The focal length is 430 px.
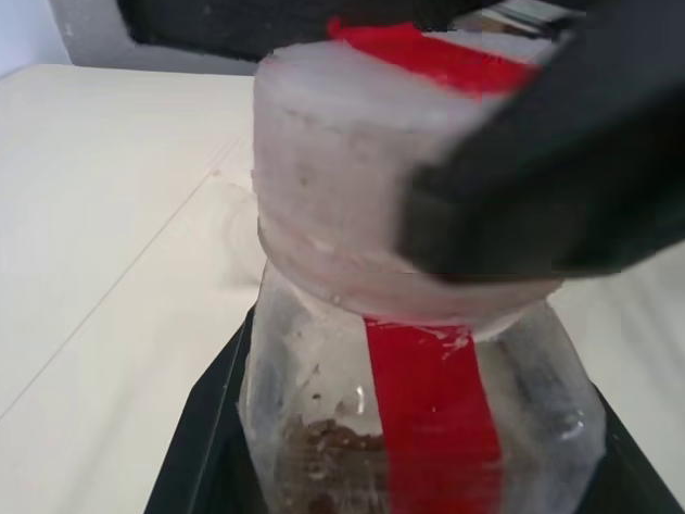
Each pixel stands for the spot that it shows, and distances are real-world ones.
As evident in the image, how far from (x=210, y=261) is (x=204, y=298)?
0.123 feet

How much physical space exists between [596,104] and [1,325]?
320mm

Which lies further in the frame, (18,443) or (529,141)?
(18,443)

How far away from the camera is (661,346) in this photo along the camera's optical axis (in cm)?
26.9

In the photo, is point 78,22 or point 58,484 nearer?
point 58,484

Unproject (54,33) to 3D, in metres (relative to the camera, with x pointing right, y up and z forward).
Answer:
(-0.504, 0.393, 0.739)

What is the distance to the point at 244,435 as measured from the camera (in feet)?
0.209

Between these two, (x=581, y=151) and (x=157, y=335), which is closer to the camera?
(x=581, y=151)

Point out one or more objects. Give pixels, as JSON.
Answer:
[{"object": "bottle", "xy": [418, 429]}]

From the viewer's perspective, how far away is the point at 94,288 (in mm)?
282

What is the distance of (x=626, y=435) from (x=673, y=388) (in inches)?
9.52

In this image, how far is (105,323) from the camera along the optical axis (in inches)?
10.14

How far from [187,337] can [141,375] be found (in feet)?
0.102

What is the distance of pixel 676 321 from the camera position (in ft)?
0.933

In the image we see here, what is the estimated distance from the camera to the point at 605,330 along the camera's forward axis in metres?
0.277

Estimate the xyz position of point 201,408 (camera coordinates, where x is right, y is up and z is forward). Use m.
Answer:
(-0.021, -0.023, 0.064)

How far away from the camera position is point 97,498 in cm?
17.9

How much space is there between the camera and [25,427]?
0.204 m
